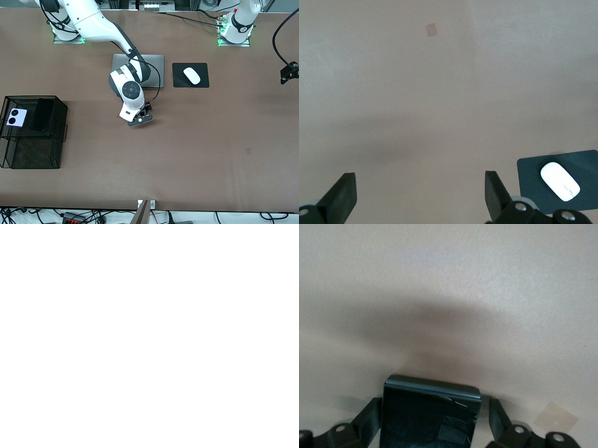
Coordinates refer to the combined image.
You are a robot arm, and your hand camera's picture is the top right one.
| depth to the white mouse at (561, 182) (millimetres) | 537 |
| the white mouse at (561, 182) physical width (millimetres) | 56 |
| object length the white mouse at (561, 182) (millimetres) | 108 |
